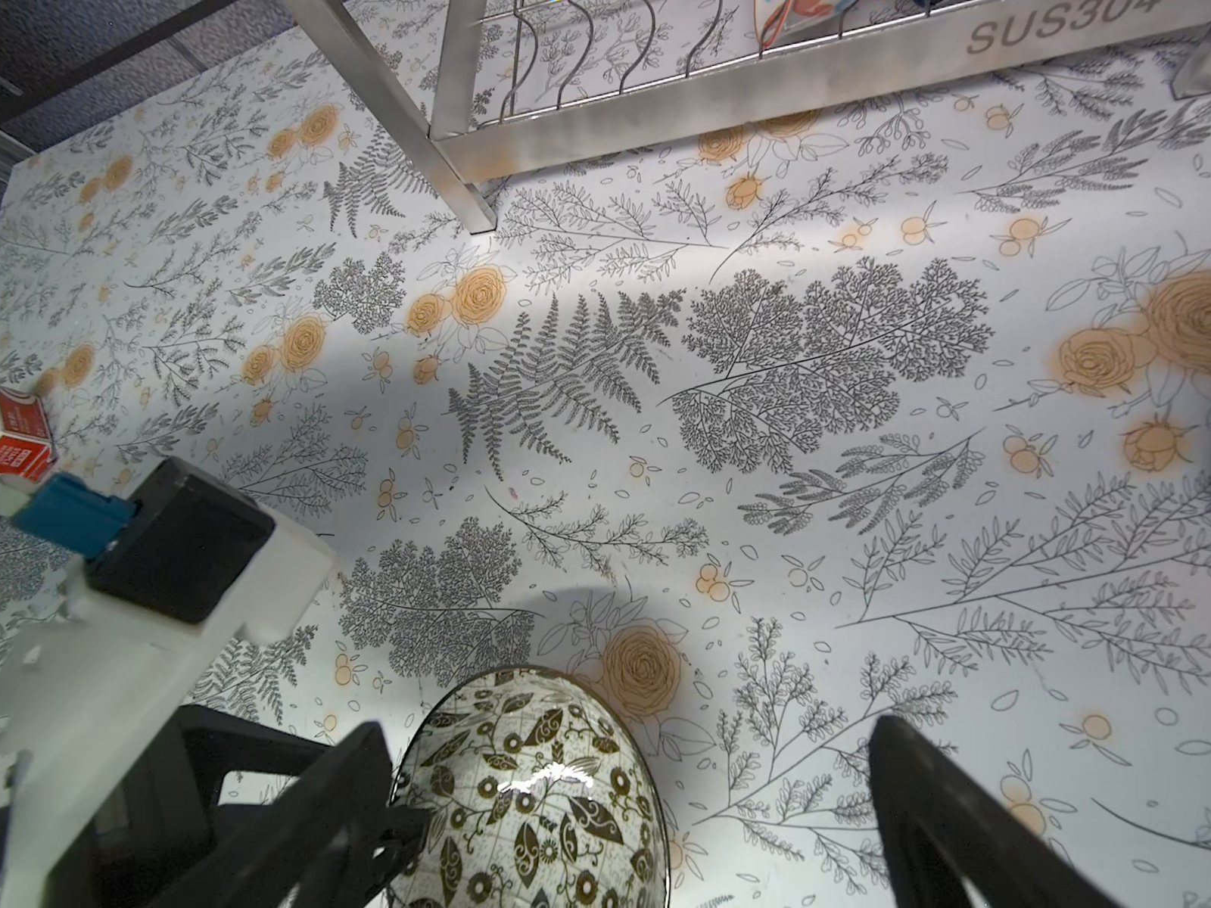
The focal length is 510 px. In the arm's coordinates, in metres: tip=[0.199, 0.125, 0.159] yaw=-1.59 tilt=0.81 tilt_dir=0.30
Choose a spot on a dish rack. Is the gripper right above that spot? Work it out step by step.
Dish rack: pixel (848, 61)
Going straight down, the gripper lands at: (732, 675)
Offset right in the image: about 0.073 m
Offset up in the image: about 0.250 m
Image right, in the arm's axes = (cos(yaw), sin(yaw)) = (cos(-1.59), sin(-1.59)) = (-0.019, -1.000)
Image up, in the arm's axes = (-sin(yaw), cos(yaw)) = (1.000, -0.019)
Move = offset right * image right + offset up * image up = 0.073 * (-0.019, -1.000) + 0.250 * (1.000, -0.019) = (0.249, -0.078) m
New position = tip + move = (0.199, 0.125) + (0.249, -0.078) = (0.448, 0.047) m
Distance to move = sqrt(0.249^2 + (-0.078)^2) = 0.261 m
Lined up (within 0.02 m)? 0.261 >= 0.02, so no
